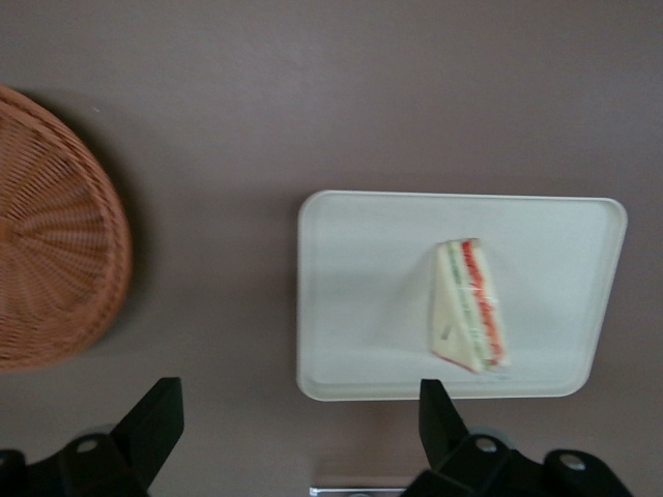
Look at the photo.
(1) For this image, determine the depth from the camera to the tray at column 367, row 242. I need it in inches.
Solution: About 18.0 inches from the camera.
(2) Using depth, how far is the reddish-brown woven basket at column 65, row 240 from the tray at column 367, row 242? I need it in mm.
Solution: Close to 324 millimetres.
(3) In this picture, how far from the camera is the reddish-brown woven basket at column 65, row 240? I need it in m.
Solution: Around 0.423 metres.
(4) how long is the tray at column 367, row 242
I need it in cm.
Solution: 38.5 centimetres or so.
